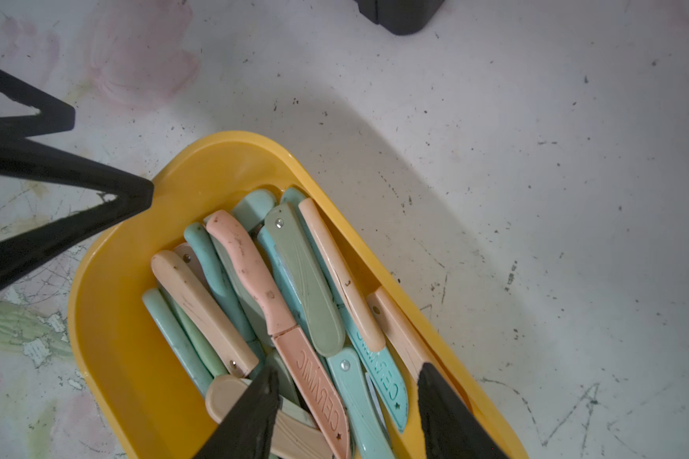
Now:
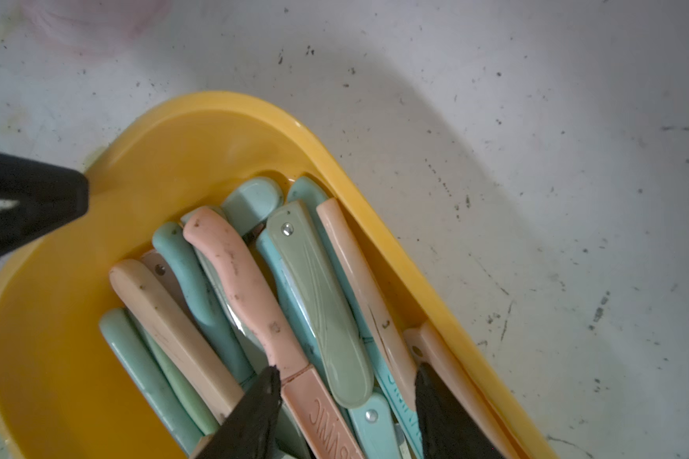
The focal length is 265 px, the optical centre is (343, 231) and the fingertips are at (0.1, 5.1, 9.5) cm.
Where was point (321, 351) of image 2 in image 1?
[304, 312]
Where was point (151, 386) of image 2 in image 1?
[178, 343]
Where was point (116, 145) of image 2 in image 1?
[169, 165]
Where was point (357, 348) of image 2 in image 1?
[331, 310]
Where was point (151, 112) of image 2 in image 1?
[192, 144]
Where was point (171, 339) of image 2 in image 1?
[195, 304]
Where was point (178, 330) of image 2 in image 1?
[201, 298]
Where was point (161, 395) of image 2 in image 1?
[185, 350]
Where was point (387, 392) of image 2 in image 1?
[356, 346]
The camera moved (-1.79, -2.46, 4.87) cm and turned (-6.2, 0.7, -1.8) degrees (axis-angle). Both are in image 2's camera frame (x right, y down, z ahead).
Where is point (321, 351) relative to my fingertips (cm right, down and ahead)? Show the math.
Same point in image 1: (304, 312)
Lens distortion: small
Corrected for the turn = (304, 312) rotated by (6.2, -0.7, 1.8) degrees = (300, 280)
Parallax in y = 280 - 351 = -71 px
Pixels from centre = 280 - 231 = 49 px
Depth = (focal length × move down - pixels from centre × move ahead) / parallax = (265 × (-2.46) - 49 × 4.87) / (-71) = (-651.9 - 238.63) / (-71) = -890.53 / (-71) = 12.5 cm
Right of the camera ≈ -1.0 cm
Down from the camera ≈ 5.3 cm
From the fingertips = (right, down, depth) - fingertips = (-1.0, 5.3, 12.5) - (0.1, 5.1, 9.5) = (-1.1, 0.2, 3.0) cm
Between the fingers? no
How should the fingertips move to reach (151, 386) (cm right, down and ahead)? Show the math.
Same point in image 1: (178, 343)
Lens distortion: small
Corrected for the turn = (178, 343) rotated by (6.2, -0.7, 1.8) degrees = (177, 306)
Parallax in y = 306 - 386 = -80 px
Pixels from centre = 306 - 231 = 75 px
Depth = (focal length × move down - pixels from centre × move ahead) / parallax = (265 × (-2.46) - 75 × 4.87) / (-80) = (-651.9 - 365.25) / (-80) = -1017.15 / (-80) = 12.7 cm
Right of the camera ≈ -9.2 cm
Down from the camera ≈ 6.9 cm
From the fingertips = (right, down, depth) - fingertips = (-9.2, 6.9, 12.7) - (0.1, 5.1, 9.5) = (-9.3, 1.8, 3.2) cm
Between the fingers? no
